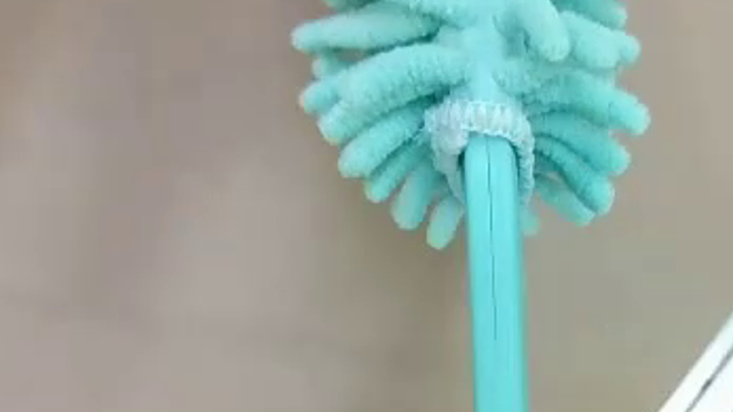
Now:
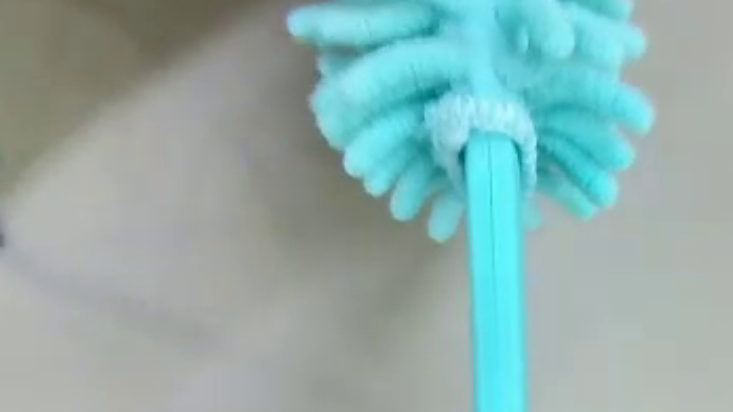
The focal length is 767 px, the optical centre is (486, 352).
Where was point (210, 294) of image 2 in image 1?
out of view
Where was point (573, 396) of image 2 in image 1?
[196, 255]
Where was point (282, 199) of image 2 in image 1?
out of view
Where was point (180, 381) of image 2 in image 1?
out of view
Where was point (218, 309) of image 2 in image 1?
out of view
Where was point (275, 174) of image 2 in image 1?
out of view
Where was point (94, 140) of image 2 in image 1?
out of view
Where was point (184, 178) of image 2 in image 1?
out of view
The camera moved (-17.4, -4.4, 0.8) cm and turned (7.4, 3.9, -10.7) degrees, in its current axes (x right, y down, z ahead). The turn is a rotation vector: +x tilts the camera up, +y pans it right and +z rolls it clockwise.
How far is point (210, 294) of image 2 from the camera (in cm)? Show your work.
In image 1: out of view, so can't triangulate
Estimated depth: about 26.7 cm
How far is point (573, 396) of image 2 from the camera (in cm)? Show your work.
In image 1: (196, 255)
Lens distortion: too large to triangulate
Estimated depth: about 30.0 cm
